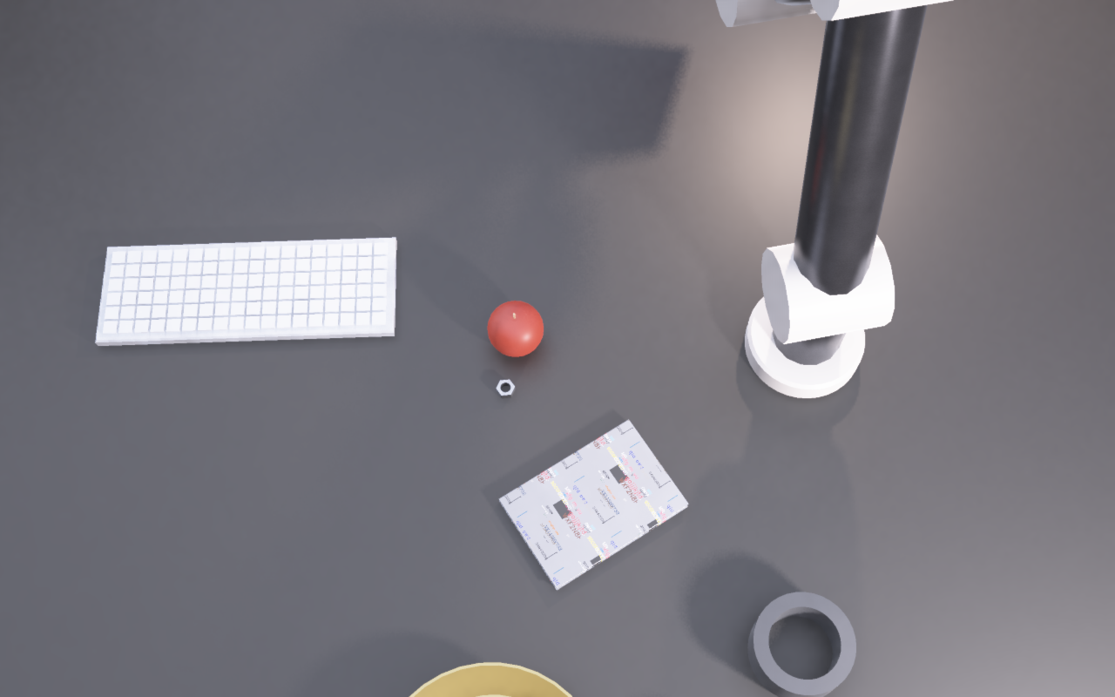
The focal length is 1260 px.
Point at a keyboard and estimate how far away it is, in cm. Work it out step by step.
Position in the image: (248, 292)
Opposite edges: (101, 296), (395, 286)
Span in the image = sqrt((395 - 101)^2 + (296 - 286)^2) = 294 px
Actual span ≈ 35.6 cm
Distance from the camera = focal length * actual span / span in the image = 1260 * 35.6 / 294 = 152.6 cm
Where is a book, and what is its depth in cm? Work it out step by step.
Position in the image: (592, 504)
Opposite edges: (527, 545), (657, 461)
Span in the image = sqrt((657 - 527)^2 + (545 - 461)^2) = 155 px
Actual span ≈ 17.7 cm
Distance from the camera = focal length * actual span / span in the image = 1260 * 17.7 / 155 = 143.9 cm
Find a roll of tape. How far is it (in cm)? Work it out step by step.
Position in the image: (822, 618)
Opposite edges: (748, 644), (855, 644)
Span in the image = 855 - 748 = 107 px
Actual span ≈ 11.2 cm
Distance from the camera = focal length * actual span / span in the image = 1260 * 11.2 / 107 = 131.9 cm
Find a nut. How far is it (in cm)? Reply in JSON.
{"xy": [502, 385], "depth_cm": 149.0}
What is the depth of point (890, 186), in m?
1.600
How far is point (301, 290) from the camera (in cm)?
153.0
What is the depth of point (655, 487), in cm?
143.0
